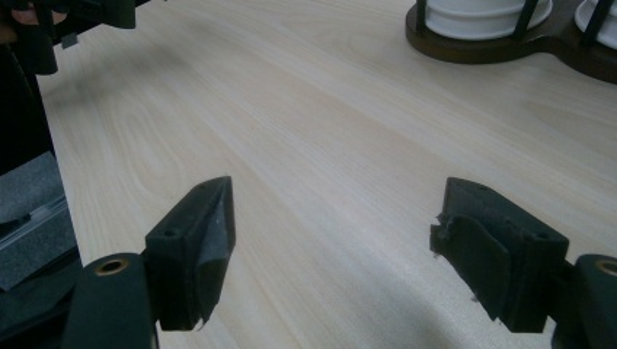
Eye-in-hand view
the spot at pixel 192,313 depth from viewpoint (centimetres)	7
the spot at pixel 156,106 range from camera (centimetres)	28
the spot at pixel 379,146 / the spot at pixel 156,106 distance (centimetres)	20
the spot at pixel 67,229 depth value (centimetres)	105
camera-nearest of the spot at pixel 16,35 and the spot at pixel 379,146	spot at pixel 379,146
distance camera to the spot at pixel 136,215 (centimetres)	20
